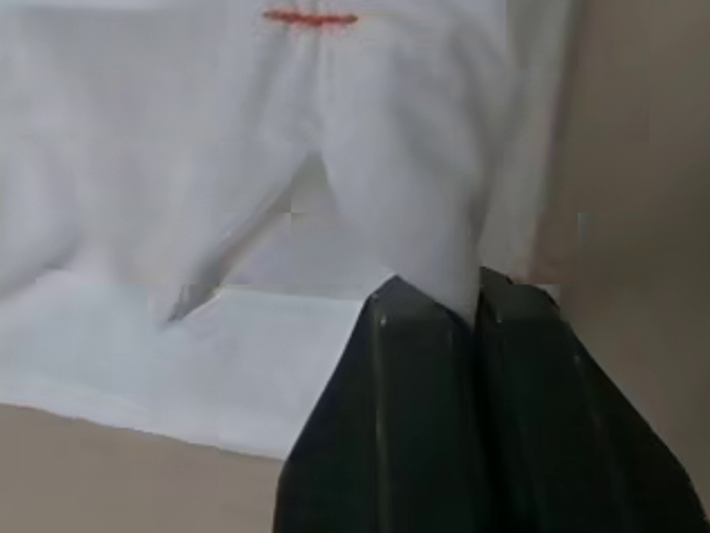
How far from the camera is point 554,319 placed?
77mm

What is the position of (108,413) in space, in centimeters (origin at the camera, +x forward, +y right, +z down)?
(15.8, -4.4, 2.6)

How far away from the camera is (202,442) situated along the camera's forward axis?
14.8cm

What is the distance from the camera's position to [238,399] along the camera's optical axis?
14.1cm

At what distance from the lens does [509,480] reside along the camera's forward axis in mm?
66

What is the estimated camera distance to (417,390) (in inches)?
2.80

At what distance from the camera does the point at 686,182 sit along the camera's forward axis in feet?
0.385

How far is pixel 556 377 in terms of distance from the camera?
7.1 centimetres

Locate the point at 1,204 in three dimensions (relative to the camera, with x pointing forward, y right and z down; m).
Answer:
(0.161, -0.065, -0.011)

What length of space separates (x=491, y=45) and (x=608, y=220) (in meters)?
0.032

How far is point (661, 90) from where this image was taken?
0.383 feet

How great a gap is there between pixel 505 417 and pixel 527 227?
53 millimetres

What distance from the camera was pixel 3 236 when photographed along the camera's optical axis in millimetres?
162

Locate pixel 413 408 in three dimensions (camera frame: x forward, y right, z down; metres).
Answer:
(0.070, 0.005, 0.011)
